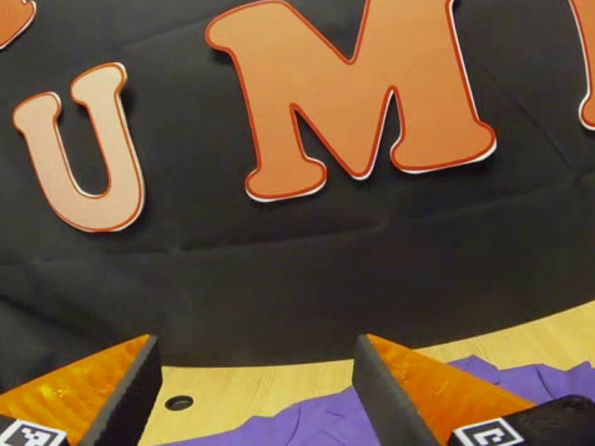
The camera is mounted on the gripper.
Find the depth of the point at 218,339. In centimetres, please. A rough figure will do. It's 81 centimetres away.
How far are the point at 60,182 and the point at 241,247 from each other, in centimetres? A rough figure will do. ~42 centimetres
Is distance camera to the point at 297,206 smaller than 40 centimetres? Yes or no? no
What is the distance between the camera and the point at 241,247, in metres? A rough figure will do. It's roughly 0.70 metres from the lens.
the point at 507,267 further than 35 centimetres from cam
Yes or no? yes
